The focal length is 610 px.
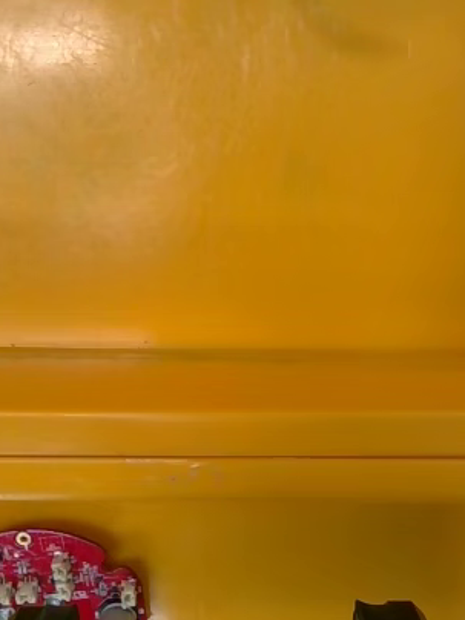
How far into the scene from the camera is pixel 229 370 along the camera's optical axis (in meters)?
0.233

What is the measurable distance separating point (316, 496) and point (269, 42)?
0.548 feet

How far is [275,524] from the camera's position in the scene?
26.2 cm

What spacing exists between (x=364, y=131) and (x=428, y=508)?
0.539 feet

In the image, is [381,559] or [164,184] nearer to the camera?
[164,184]

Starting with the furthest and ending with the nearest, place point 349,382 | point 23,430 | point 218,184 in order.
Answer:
point 218,184 > point 349,382 > point 23,430

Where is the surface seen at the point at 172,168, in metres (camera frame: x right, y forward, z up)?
(-0.023, 0.238, 0.055)

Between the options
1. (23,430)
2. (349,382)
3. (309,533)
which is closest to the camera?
(23,430)

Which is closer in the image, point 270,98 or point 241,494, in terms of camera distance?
point 241,494

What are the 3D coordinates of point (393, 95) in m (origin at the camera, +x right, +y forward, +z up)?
(0.062, 0.238, 0.083)

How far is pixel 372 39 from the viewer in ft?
0.769

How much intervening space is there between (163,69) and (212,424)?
13.5cm

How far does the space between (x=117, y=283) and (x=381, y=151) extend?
11.7cm

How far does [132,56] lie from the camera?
0.231 metres

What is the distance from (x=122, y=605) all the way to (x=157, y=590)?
0.021 meters

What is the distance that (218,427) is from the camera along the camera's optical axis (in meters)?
0.190

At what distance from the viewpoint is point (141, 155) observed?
0.237 m

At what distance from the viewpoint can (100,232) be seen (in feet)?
0.790

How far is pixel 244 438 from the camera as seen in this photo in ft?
0.627

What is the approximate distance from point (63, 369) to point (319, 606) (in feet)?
0.526

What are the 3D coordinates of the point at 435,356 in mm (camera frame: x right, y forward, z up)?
(85, 254, -20)

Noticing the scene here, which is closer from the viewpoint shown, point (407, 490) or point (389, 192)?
point (407, 490)

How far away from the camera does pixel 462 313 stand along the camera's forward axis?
0.254 metres
